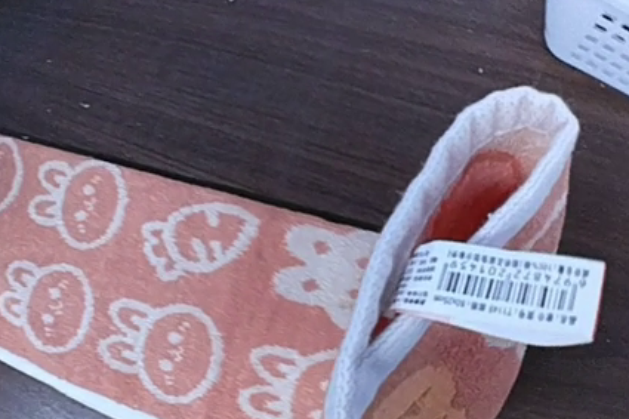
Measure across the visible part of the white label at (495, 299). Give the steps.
Real size: about 1.5 cm
Edge pixels: (490, 335), (504, 250)
Apparent size = sqrt((504 - 490)^2 + (335 - 250)^2) = 86 px
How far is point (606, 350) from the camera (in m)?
0.23
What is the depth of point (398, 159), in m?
0.26
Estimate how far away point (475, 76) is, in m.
0.27
